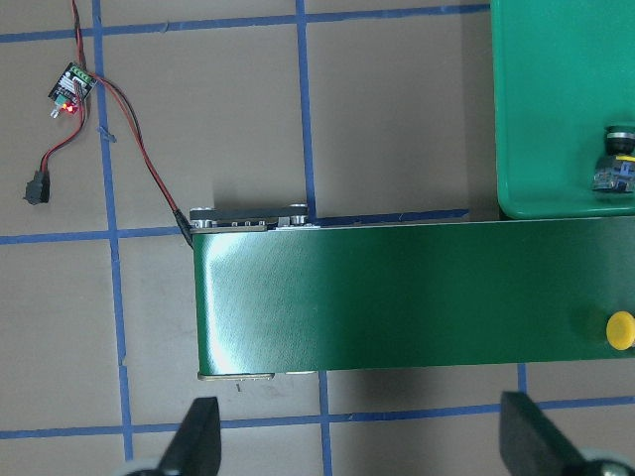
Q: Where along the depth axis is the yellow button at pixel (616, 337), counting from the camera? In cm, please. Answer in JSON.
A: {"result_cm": 46.7}
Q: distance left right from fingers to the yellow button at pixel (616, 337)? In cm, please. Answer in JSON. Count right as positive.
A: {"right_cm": 28.7}
